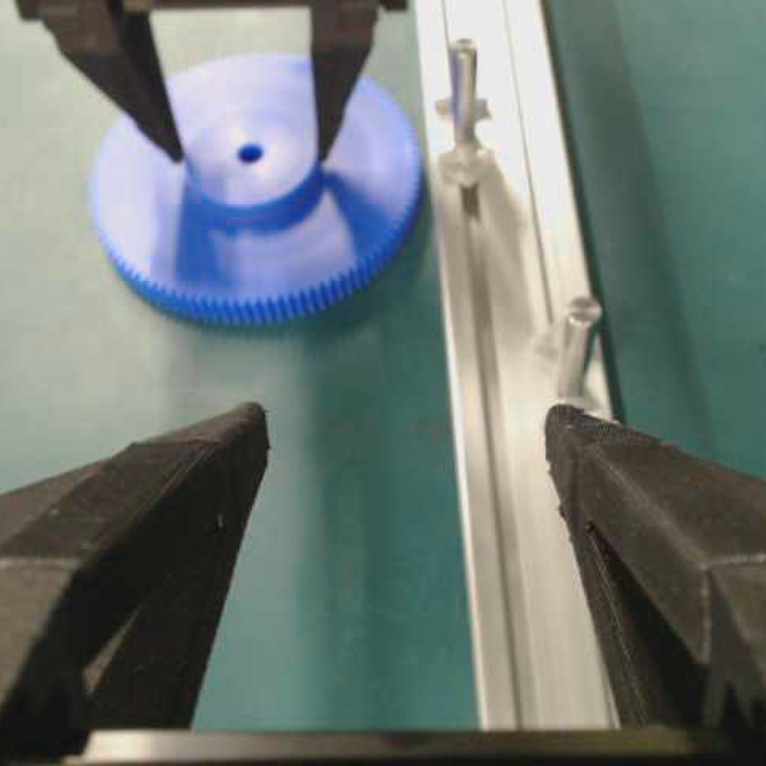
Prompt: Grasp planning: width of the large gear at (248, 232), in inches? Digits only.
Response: 5.9

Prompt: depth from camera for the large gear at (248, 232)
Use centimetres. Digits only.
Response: 45.0

